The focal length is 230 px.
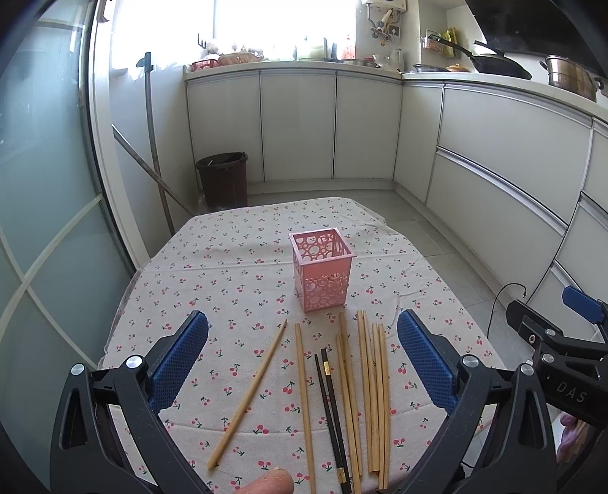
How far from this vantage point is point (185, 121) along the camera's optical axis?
3.233 ft

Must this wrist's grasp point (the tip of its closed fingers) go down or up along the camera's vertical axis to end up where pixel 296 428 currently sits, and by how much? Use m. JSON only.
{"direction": "down", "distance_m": 0.170}

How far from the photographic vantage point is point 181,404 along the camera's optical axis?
0.218 m

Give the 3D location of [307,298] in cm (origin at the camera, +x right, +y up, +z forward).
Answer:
(0.6, -7.3, 33.5)

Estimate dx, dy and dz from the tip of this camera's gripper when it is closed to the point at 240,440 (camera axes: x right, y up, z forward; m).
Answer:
(-0.071, -0.182, 0.061)

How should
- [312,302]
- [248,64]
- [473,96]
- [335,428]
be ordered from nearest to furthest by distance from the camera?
[335,428]
[312,302]
[473,96]
[248,64]

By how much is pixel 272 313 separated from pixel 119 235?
1.202 feet

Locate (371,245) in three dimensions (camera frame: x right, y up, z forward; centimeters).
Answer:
(14.8, 0.6, 50.1)

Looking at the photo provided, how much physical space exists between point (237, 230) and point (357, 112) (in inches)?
40.57

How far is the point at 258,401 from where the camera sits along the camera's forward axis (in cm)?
23.6

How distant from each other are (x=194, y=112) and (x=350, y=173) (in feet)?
3.178

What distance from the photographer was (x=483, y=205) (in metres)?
0.688

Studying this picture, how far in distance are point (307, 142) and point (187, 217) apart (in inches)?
29.63

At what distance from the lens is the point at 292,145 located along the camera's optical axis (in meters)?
1.206

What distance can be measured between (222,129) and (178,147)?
276 mm

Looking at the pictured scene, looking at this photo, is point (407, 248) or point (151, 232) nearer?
point (407, 248)

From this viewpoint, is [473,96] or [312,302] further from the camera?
[473,96]

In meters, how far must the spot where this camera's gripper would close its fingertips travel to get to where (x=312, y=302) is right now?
0.217

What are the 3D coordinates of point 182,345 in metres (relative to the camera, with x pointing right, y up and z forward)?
(-0.049, -0.039, 0.079)

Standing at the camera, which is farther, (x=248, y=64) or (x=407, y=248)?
(x=248, y=64)

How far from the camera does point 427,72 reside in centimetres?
76.9

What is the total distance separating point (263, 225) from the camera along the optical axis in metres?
0.556

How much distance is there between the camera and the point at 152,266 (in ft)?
1.439

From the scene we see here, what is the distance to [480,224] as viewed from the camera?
0.717 meters

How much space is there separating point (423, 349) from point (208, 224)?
1.923 ft

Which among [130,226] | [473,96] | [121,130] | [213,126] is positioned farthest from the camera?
[213,126]

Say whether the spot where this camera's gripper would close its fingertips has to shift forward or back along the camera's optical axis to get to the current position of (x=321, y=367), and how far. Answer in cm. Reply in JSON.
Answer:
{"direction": "forward", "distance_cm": 14.8}
